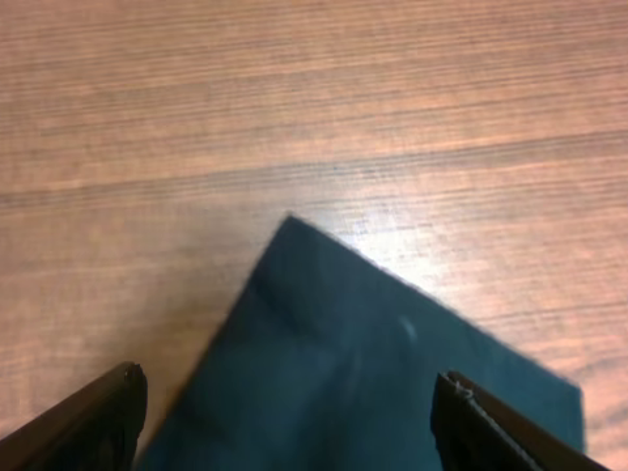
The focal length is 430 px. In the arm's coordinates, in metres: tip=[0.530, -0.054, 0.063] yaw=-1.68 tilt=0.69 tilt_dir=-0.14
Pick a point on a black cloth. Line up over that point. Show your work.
Black cloth: pixel (308, 394)
Going straight down, the gripper lands at: (284, 366)
Offset right in the picture ≈ 0.009 m
Offset up in the picture ≈ -0.009 m
Picture right, in the arm's axes = (cos(yaw), sin(yaw)) = (cos(-1.68), sin(-1.68)) = (-0.109, -0.994)
Picture up, in the arm's axes = (-sin(yaw), cos(yaw)) = (0.994, -0.109)
Move = offset right × picture right + offset up × picture up = 0.009 × (-0.109, -0.994) + (-0.009) × (0.994, -0.109) = (-0.010, -0.008) m
New position = tip + move = (0.530, -0.054) + (-0.010, -0.008) = (0.520, -0.062) m
Length of the move = √((-0.010)² + (-0.008)²) = 0.013 m
Already lined up (within 0.02 m)? 0.013 < 0.02, so yes
